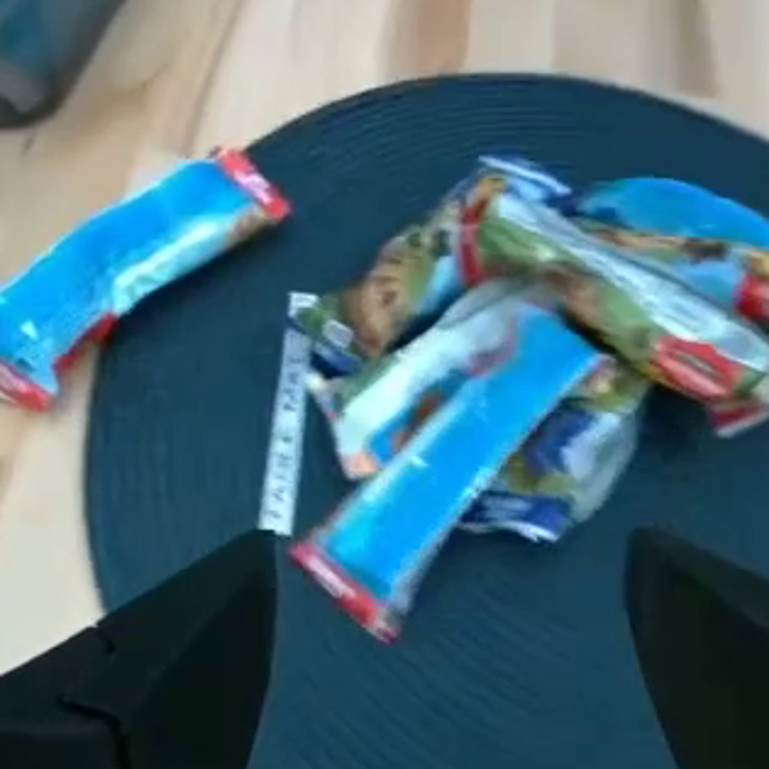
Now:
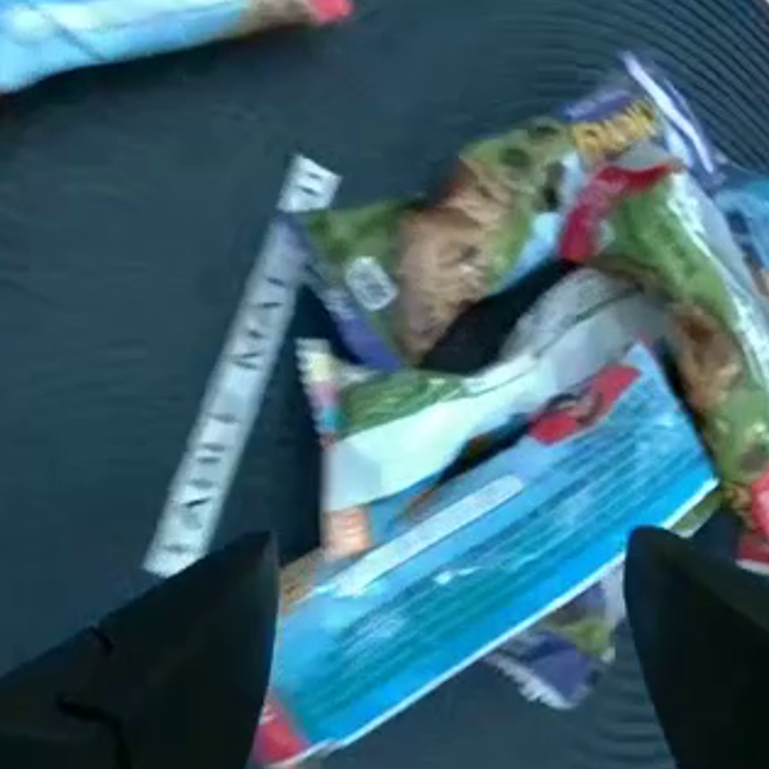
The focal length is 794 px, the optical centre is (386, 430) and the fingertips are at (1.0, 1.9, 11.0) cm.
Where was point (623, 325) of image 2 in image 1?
[529, 302]
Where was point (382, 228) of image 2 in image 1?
[334, 303]
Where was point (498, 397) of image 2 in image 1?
[425, 358]
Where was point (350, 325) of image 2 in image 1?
[333, 358]
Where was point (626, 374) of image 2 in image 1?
[518, 321]
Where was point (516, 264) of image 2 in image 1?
[428, 291]
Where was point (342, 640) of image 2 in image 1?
[377, 528]
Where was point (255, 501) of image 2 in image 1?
[316, 481]
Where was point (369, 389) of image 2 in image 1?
[349, 383]
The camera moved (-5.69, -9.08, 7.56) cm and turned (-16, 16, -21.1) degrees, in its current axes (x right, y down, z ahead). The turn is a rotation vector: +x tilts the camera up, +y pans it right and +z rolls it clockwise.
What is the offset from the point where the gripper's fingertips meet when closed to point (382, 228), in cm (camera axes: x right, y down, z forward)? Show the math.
Same point in image 1: (334, 303)
Lens distortion: small
With the camera's turn undone = (334, 303) rotated by (16, -16, 21.1) degrees = (192, -9)
Shift in y = -9 - 228 = -237 px
Pixels from centre = -9 - 430 = -439 px
Depth = (focal length × move down - pixels from centre × move ahead) / shift = (794 × (-9.08) - (-439) × 7.56) / (-237) = (-7209.52 - (-3318.84)) / (-237) = -3890.68 / (-237) = 16.4 cm
Right of the camera = (x - centre x) × depth / focal length = (382 - 386) × 16.4 / 794 = -0.1 cm
Down from the camera = (y - centre y) × depth / focal length = (228 - 430) × 16.4 / 794 = -4.2 cm
Offset = (right, down, depth) - fingertips = (-0.1, -4.2, 16.4) - (1.0, 1.9, 11.0) = (-1.1, -6.1, 5.4) cm
Would the fingertips close on that exact spot? no
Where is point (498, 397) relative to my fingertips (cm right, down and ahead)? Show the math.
Same point in image 1: (425, 358)
Lens distortion: small
With the camera's turn undone = (425, 358) rotated by (16, -16, 21.1) degrees = (268, 100)
Shift in y = 100 - 397 = -297 px
Pixels from centre = 100 - 430 = -330 px
Depth = (focal length × move down - pixels from centre × move ahead) / shift = (794 × (-9.08) - (-330) × 7.56) / (-297) = (-7209.52 - (-2494.8)) / (-297) = -4714.72 / (-297) = 15.9 cm
Right of the camera = (x - centre x) × depth / focal length = (498 - 386) × 15.9 / 794 = 2.2 cm
Down from the camera = (y - centre y) × depth / focal length = (397 - 430) × 15.9 / 794 = -0.7 cm
Offset = (right, down, depth) - fingertips = (2.2, -0.7, 15.9) - (1.0, 1.9, 11.0) = (1.2, -2.6, 4.9) cm
Would the fingertips close on that exact spot? no
